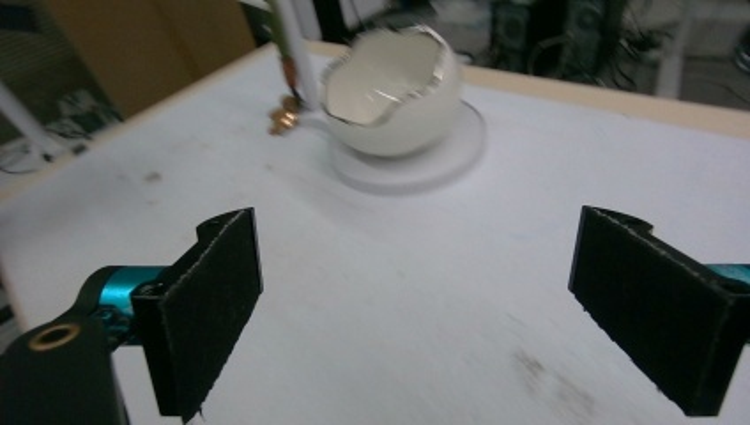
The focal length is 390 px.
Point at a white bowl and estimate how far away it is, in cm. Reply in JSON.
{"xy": [391, 84], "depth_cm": 39.4}
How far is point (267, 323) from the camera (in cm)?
28.7
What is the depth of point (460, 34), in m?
2.210
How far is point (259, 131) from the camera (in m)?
0.501
